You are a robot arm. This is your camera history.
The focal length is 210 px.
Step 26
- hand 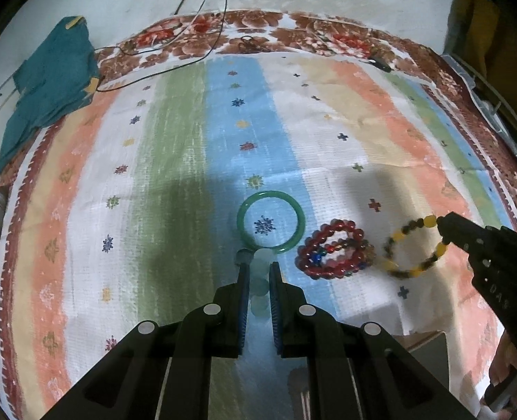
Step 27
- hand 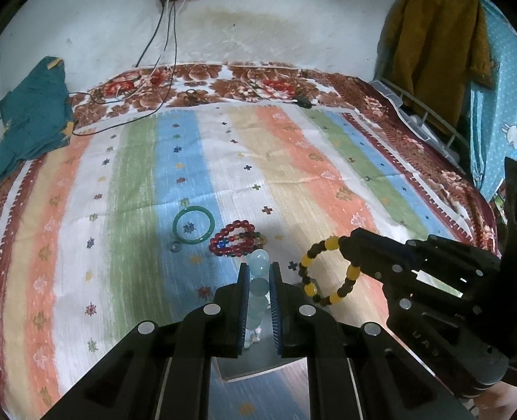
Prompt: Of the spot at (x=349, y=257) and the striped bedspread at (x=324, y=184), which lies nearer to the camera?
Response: The spot at (x=349, y=257).

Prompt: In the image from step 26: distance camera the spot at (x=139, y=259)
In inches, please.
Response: 7.9 inches.

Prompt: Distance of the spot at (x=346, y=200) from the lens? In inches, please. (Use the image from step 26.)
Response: 9.6 inches.

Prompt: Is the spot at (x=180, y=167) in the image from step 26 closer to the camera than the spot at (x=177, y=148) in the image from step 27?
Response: Yes.

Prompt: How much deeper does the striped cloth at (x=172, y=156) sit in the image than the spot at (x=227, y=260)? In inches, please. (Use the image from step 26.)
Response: 2.4 inches.

